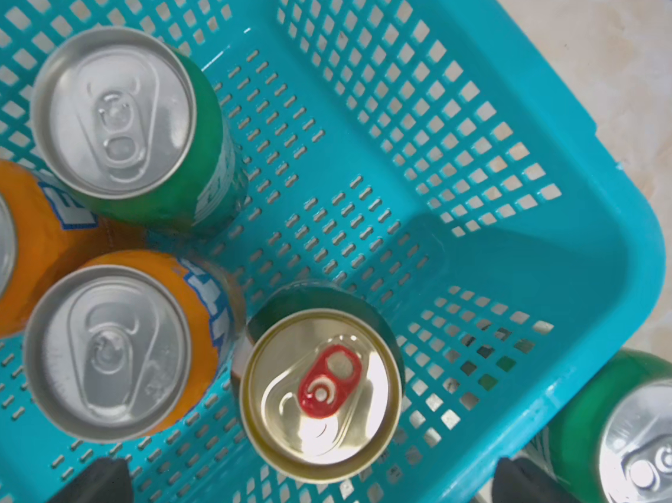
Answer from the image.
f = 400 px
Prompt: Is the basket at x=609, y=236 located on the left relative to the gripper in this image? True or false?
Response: false

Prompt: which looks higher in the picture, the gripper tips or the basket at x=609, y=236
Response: the basket at x=609, y=236

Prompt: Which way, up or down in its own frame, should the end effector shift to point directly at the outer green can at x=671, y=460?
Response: down

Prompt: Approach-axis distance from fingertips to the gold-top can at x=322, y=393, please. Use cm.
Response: 3.2

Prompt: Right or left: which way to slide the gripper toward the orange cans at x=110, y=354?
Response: left

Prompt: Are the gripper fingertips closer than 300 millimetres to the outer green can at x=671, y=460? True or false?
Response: true

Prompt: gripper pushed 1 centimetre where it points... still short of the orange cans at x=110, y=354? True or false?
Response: true

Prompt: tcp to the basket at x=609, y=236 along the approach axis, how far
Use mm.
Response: 72

